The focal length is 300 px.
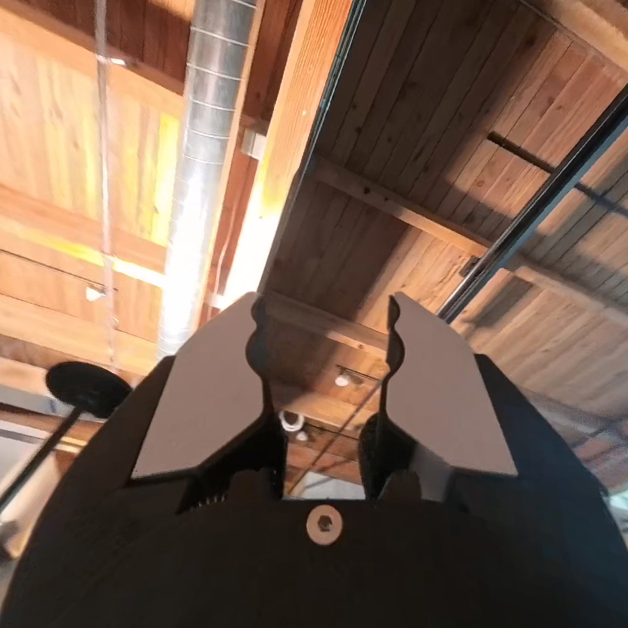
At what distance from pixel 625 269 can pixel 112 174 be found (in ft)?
13.862

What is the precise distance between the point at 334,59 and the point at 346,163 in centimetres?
83.6

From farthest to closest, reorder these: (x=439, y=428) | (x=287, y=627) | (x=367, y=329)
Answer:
(x=367, y=329)
(x=439, y=428)
(x=287, y=627)

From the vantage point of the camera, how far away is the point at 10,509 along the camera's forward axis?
395.6 centimetres

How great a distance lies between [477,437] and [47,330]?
4051 millimetres

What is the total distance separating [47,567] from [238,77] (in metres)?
1.719

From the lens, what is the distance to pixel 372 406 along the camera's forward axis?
3.830 meters

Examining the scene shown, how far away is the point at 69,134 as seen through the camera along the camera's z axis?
2.287 metres

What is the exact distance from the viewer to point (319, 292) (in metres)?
2.886

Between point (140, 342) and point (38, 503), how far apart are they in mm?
3437

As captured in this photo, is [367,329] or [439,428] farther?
[367,329]

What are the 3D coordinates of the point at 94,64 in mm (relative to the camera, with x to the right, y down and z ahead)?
(-1163, -1336, 1699)

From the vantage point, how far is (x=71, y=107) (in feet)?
7.158

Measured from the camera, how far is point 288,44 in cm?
182.4

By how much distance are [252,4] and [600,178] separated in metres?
2.435

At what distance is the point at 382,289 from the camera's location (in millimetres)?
2781

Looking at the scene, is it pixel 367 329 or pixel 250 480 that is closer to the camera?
pixel 250 480

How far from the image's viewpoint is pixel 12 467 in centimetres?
376.8

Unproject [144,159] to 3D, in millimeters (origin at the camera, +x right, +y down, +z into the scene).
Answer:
(-1243, -1141, 2322)

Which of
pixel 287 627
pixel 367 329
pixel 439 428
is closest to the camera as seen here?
pixel 287 627

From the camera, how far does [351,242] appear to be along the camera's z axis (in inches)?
100.39

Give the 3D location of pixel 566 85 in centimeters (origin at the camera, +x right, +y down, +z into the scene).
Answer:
(155.6, -139.3, 178.8)
